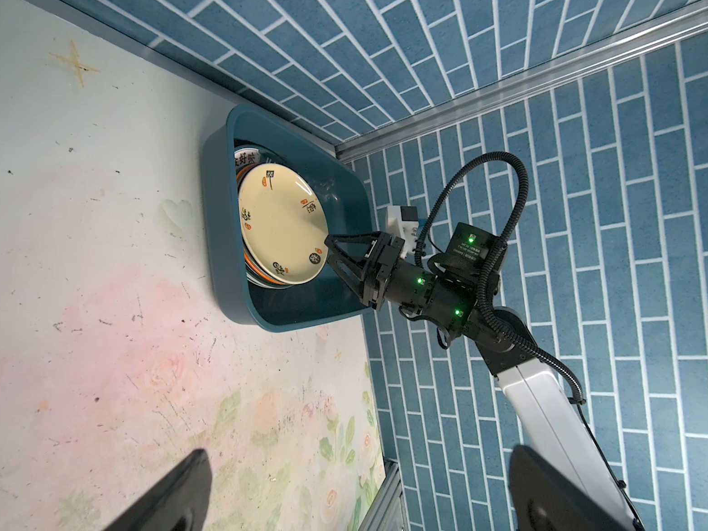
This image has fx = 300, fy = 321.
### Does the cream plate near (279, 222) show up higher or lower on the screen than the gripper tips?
Higher

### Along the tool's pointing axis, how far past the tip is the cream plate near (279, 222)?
13.7 in

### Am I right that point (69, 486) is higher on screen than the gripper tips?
No

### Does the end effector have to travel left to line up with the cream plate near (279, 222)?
Yes

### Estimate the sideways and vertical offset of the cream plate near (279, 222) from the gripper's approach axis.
Left 4.4 in; down 1.5 in

